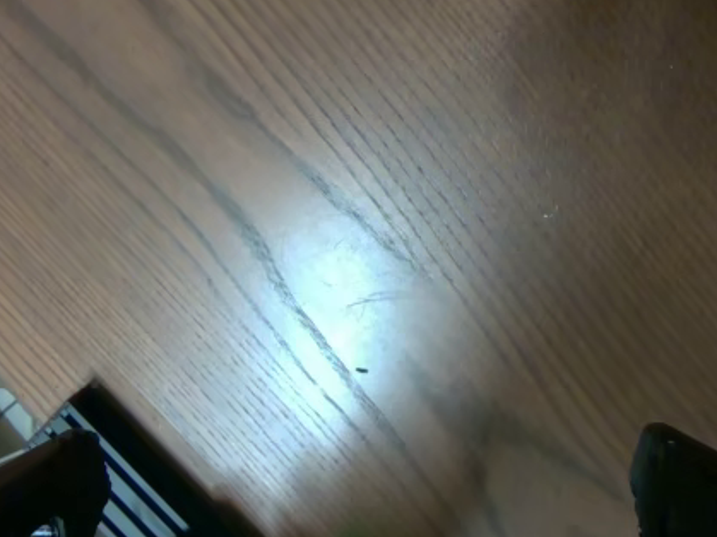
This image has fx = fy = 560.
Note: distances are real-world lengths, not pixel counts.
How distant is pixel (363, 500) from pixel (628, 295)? 7.2 in.
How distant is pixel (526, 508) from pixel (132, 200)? 10.3 in.
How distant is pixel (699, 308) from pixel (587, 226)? 2.3 in.
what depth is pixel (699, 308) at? 9.4 in.
